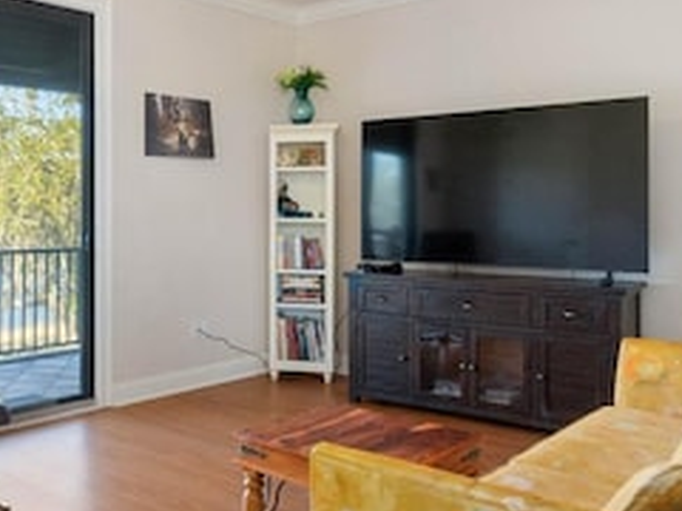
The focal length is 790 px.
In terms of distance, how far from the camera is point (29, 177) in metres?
4.19

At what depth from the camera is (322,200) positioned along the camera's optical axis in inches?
214

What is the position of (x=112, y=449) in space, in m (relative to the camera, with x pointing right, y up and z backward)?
(-1.09, -0.93, -3.64)

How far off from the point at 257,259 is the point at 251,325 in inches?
17.7

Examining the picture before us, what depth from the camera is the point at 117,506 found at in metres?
2.97

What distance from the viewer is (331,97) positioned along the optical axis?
5.59m

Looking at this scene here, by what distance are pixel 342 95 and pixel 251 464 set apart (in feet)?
11.5

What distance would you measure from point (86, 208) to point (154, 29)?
3.89 ft

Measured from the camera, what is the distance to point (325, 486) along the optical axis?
1.54 metres

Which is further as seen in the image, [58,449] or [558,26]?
[558,26]

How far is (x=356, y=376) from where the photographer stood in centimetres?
492

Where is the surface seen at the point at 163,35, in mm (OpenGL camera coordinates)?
(-1084, 1345, -4662)

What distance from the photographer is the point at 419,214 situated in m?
4.87

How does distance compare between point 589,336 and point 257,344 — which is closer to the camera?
point 589,336

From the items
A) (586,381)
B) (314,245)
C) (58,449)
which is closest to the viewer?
(58,449)

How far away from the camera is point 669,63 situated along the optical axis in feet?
15.1

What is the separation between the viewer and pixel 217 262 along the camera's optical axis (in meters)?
5.14

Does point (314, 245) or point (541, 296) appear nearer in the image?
point (541, 296)

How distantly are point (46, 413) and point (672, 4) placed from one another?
12.7ft

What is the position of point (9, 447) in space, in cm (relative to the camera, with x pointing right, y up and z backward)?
(-158, -93, -357)

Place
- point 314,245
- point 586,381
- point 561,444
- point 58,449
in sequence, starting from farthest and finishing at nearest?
1. point 314,245
2. point 586,381
3. point 58,449
4. point 561,444

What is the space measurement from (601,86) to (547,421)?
182 cm

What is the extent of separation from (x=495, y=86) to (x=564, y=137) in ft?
2.19
